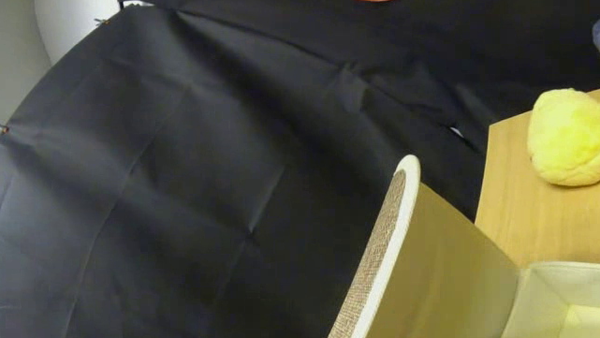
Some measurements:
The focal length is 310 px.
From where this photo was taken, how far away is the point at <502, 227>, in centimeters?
Looks like 45.2 centimeters.
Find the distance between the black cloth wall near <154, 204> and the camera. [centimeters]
Estimated at 74.0 centimeters.
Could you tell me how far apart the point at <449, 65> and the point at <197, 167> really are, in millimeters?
Estimated: 749 millimeters.
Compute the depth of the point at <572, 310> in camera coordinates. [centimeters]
21.3 centimeters.
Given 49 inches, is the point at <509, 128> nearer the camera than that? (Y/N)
Y
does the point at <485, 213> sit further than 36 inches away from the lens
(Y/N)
N
